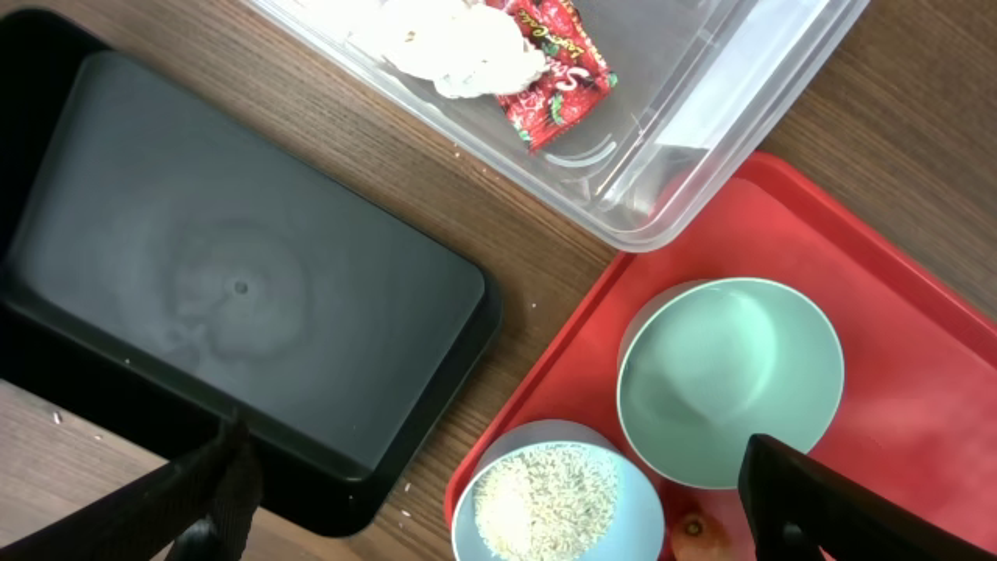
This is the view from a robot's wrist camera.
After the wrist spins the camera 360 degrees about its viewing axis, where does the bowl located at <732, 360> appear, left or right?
right
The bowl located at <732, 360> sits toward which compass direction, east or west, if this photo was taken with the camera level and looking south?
west
